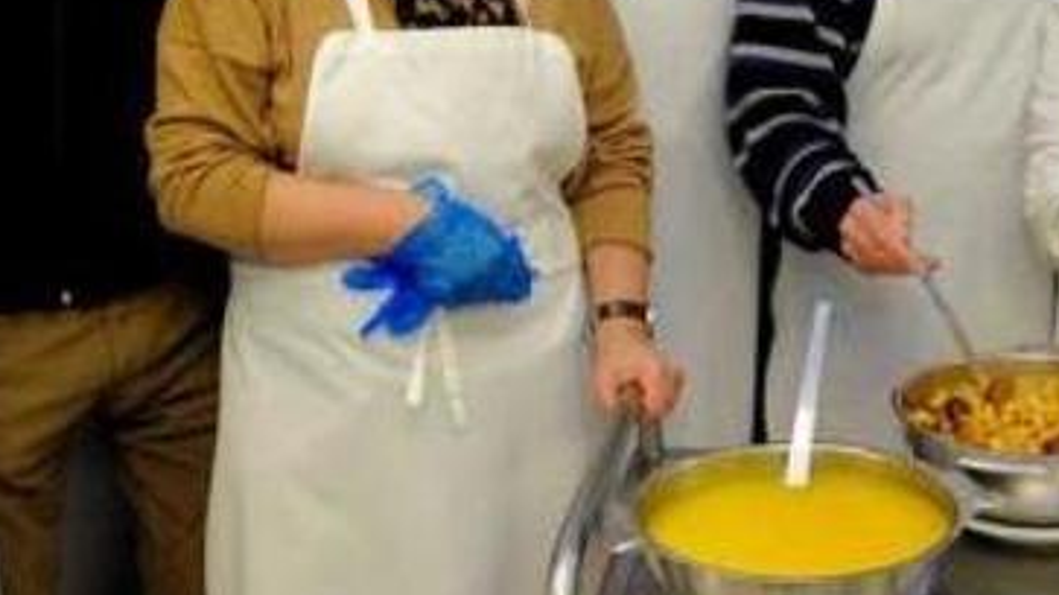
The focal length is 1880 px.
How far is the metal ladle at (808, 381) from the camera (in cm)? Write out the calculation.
Edge pixels: (820, 298), (794, 488)
True span ≈ 13.3 cm
Span in the image = √((820 − 794)² + (488 − 298)²) = 192 px
Depth = focal length × true span ÷ span in the image = 1880 × 13.3 ÷ 192 = 130.2 cm
